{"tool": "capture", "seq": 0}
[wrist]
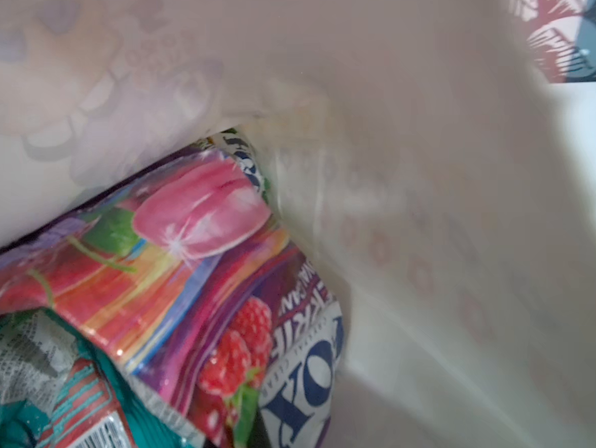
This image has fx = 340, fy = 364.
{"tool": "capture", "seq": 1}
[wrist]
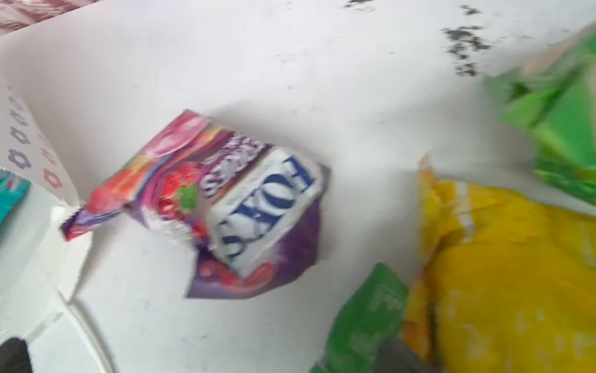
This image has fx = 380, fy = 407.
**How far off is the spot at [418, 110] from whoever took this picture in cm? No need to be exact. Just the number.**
28

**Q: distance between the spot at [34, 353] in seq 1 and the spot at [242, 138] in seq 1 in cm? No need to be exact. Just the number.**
19

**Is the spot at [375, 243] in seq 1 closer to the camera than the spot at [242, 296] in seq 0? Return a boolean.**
False

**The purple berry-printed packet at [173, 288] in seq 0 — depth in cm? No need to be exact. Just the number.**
8

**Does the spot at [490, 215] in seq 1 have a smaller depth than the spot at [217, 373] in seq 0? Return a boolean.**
False

